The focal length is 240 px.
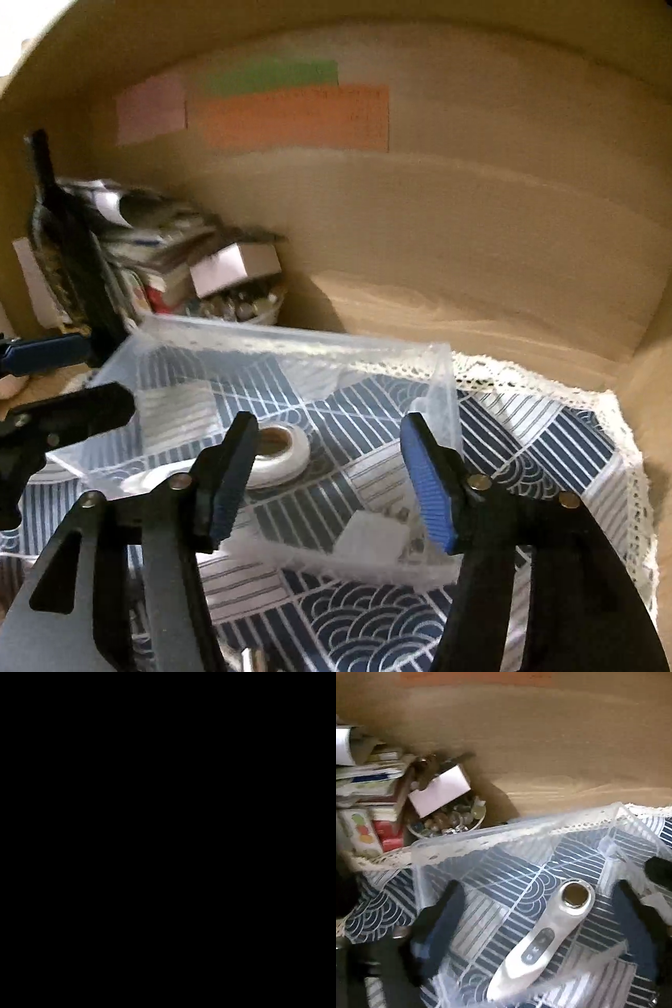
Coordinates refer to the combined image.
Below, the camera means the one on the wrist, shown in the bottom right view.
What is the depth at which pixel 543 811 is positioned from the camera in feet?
1.322

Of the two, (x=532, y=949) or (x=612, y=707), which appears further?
(x=612, y=707)

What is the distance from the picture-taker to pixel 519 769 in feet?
1.142

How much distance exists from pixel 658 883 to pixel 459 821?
22.6 centimetres

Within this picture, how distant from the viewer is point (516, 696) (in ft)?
0.892

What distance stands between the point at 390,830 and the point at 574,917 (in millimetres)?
218

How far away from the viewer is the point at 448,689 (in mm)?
255

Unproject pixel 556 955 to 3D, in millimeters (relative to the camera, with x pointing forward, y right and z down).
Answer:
(212, 48, 114)

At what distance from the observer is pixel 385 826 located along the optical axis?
0.253 meters

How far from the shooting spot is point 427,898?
0.185 meters

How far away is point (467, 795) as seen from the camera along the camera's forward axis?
0.318 meters

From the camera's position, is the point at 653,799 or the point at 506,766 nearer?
the point at 506,766

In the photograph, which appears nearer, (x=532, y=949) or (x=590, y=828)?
(x=532, y=949)

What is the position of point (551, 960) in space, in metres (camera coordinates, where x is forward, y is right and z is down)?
(0.208, 0.042, 0.118)

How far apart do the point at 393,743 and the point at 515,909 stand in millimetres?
267

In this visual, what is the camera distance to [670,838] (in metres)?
0.334

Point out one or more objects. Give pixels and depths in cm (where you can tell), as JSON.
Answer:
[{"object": "clear plastic box", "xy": [516, 838]}, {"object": "wooden shelf back wall", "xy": [578, 745], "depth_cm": 33.0}, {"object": "small white box", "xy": [439, 790], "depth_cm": 27.2}]

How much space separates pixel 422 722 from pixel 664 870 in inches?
12.34
